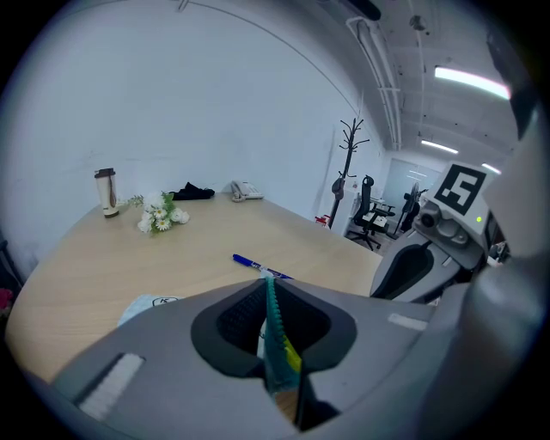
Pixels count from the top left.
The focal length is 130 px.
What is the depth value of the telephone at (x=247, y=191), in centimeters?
76.3 cm
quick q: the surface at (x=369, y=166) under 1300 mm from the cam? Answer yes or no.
no
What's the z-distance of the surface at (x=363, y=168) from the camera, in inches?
92.5 in
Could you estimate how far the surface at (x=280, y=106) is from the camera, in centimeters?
86.1 cm
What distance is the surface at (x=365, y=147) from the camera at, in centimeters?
214.3 cm
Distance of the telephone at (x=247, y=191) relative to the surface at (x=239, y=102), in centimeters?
60.9 cm
